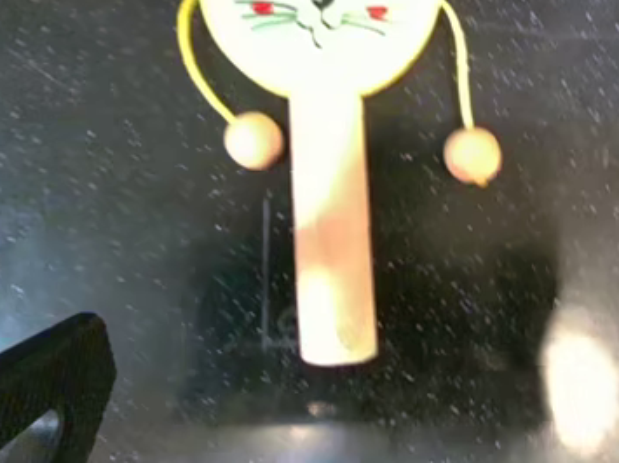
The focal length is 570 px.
Q: camera view, up or down, to get the fingers pointed at the dangly beads @ 471,154
A: up
Q: Before grasping the dangly beads @ 471,154, should you move the gripper right?
A: Yes
Q: please estimate depth for the dangly beads @ 471,154
Measure in cm.
A: 12.0
